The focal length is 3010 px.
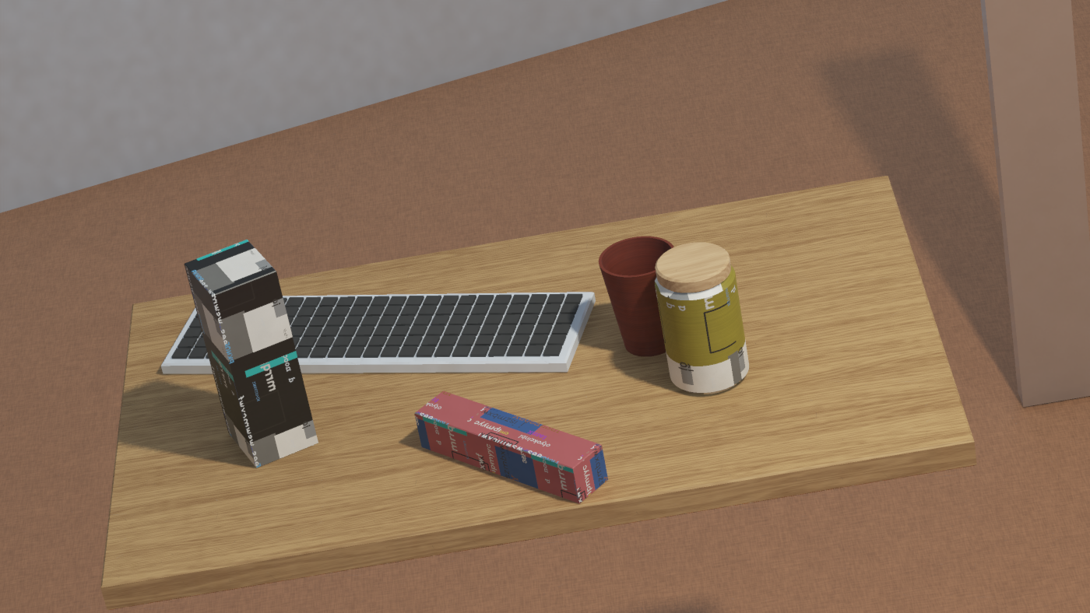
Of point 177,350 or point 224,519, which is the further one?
point 177,350

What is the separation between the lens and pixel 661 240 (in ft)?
9.79

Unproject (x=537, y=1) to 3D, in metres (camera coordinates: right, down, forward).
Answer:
(-0.014, -0.571, 5.644)

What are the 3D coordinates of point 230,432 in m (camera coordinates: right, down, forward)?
(-0.311, 0.125, 2.987)

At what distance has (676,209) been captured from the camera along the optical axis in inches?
201.78

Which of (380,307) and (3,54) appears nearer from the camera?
(380,307)

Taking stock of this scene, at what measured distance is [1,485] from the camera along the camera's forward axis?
473.8cm

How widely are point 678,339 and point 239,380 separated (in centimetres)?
42.3

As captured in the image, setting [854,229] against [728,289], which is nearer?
[728,289]

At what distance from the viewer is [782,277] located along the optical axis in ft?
10.11

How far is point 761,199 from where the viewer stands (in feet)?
10.57

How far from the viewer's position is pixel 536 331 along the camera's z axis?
3.04 metres

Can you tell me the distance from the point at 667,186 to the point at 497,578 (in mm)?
1098

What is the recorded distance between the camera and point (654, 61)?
5.60 m

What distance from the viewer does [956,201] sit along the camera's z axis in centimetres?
499.9

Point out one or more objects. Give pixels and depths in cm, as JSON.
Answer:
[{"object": "box", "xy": [251, 352], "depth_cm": 288.0}]

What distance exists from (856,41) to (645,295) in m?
2.68

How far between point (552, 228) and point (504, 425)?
7.537 ft
